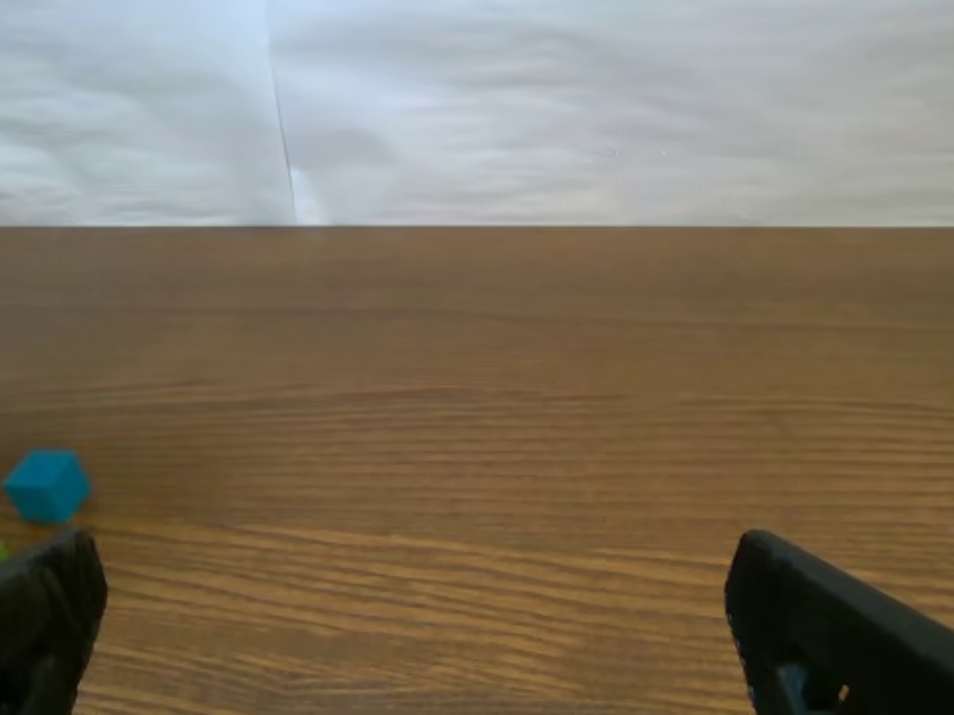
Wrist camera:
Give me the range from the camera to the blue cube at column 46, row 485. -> 330 mm.
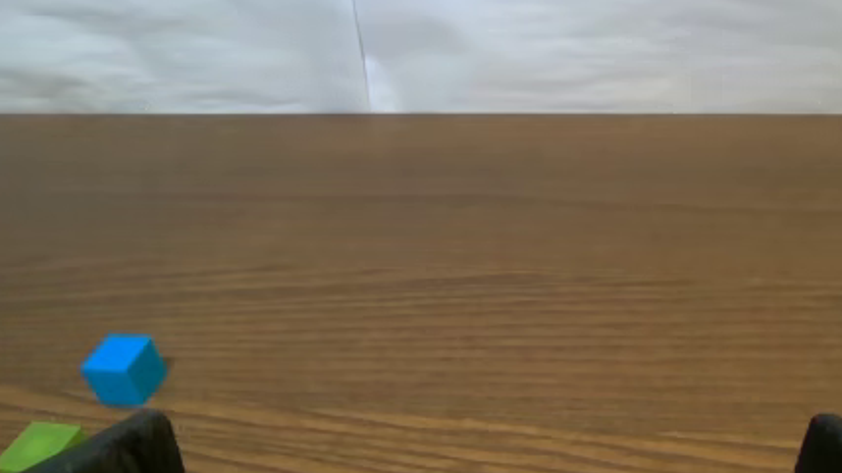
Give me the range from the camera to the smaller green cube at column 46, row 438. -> 289 mm.
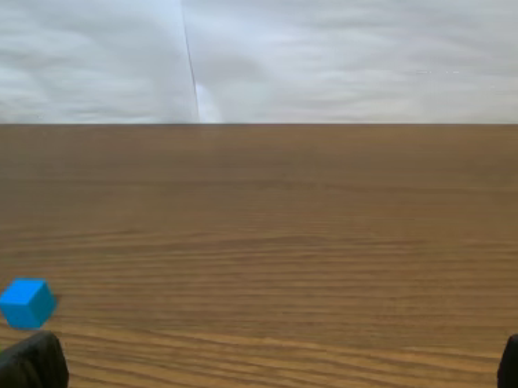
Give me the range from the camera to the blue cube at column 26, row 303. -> 331 mm.
